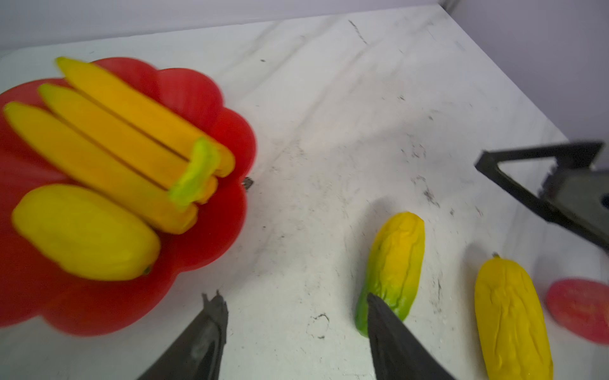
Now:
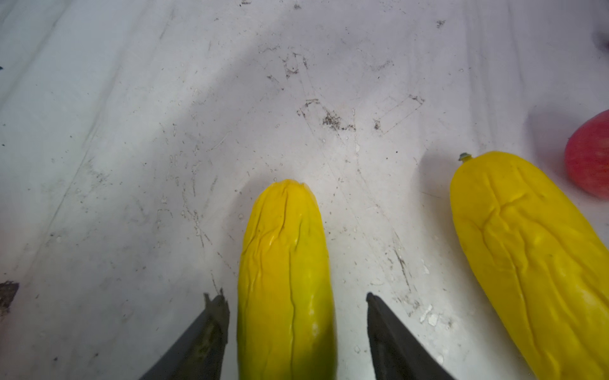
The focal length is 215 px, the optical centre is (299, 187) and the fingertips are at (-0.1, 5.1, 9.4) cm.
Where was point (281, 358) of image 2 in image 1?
[399, 281]
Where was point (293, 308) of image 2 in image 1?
[408, 265]
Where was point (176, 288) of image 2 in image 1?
[326, 229]
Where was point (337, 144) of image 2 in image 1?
[427, 209]
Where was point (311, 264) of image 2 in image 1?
[419, 255]
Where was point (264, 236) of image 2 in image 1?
[402, 231]
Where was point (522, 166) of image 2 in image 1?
[523, 273]
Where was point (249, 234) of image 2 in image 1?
[391, 226]
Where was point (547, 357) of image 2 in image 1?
[498, 357]
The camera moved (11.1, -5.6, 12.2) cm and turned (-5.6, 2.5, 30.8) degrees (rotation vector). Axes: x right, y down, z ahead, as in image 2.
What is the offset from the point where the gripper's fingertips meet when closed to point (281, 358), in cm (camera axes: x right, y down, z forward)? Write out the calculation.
Same point in image 1: (399, 281)
Lens distortion: small
Without the rotation = (399, 281) rotated by (5.6, -2.5, -30.8) degrees = (413, 198)
Parallax in y = 198 − 358 = -160 px
Pixels from centre = 198 − 187 = 11 px
Depth = (focal length × move down − pixels from centre × move ahead) / parallax = (215 × (-5.6) − 11 × 12.2) / (-160) = (-1204 − 134.2) / (-160) = -1338.2 / (-160) = 8.4 cm
Right of the camera ≈ -0.7 cm
Down from the camera ≈ 6.3 cm
From the fingertips = (right, down, depth) − fingertips = (-0.7, 6.3, 8.4) − (-0.1, 5.1, 9.4) = (-0.6, 1.2, -1.0) cm
Between the fingers? yes
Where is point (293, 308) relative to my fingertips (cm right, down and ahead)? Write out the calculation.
Same point in image 1: (408, 265)
Lens distortion: small
Without the rotation = (408, 265) rotated by (5.6, -2.5, -30.8) degrees = (413, 180)
Parallax in y = 180 − 308 = -128 px
Pixels from centre = 180 − 187 = -7 px
Depth = (focal length × move down − pixels from centre × move ahead) / parallax = (215 × (-5.6) − (-7) × 12.2) / (-128) = (-1204 − (-85.4)) / (-128) = -1118.6 / (-128) = 8.7 cm
Right of the camera ≈ -0.3 cm
Down from the camera ≈ 4.6 cm
From the fingertips = (right, down, depth) − fingertips = (-0.3, 4.6, 8.7) − (-0.1, 5.1, 9.4) = (-0.2, -0.5, -0.7) cm
Between the fingers? yes
